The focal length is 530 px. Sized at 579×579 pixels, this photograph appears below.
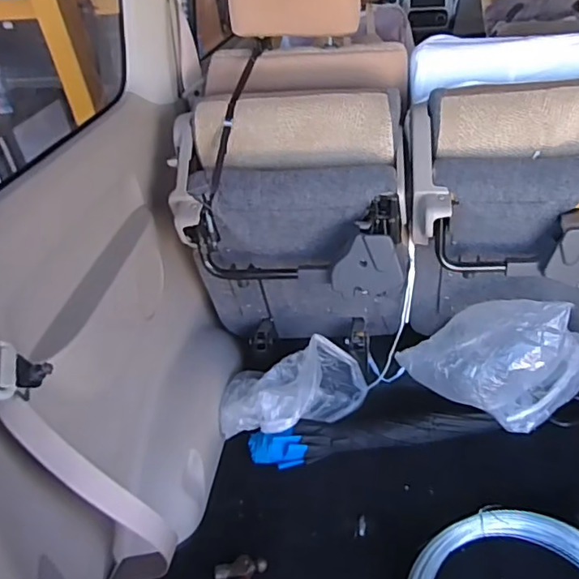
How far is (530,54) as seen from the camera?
1111 mm

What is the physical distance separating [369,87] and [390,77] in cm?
5.3

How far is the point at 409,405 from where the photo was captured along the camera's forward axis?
4.190ft

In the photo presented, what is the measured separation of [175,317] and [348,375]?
446 mm

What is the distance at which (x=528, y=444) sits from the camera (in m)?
1.139

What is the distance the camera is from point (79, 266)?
0.950m

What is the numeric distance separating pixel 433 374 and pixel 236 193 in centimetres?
58.0

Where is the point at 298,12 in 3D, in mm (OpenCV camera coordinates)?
(26, -608, 1195)

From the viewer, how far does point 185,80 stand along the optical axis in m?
1.307

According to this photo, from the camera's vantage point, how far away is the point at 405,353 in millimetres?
1253

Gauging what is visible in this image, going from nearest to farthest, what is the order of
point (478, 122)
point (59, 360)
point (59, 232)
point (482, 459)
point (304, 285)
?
1. point (59, 360)
2. point (59, 232)
3. point (478, 122)
4. point (482, 459)
5. point (304, 285)

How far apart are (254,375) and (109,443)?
387 millimetres

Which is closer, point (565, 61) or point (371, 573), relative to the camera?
point (371, 573)

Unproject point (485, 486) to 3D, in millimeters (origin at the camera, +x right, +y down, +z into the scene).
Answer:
(435, 434, 1114)

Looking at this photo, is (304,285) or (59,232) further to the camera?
(304,285)

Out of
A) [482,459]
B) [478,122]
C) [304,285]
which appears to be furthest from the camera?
[304,285]

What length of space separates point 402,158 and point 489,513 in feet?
2.395

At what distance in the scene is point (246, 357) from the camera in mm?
1419

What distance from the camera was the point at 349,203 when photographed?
1.051 meters

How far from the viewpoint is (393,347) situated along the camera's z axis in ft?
4.369

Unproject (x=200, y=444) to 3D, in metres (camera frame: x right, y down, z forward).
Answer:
(-0.186, 0.338, 1.172)

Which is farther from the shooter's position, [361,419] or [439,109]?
[361,419]

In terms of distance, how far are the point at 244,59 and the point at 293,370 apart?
0.714m
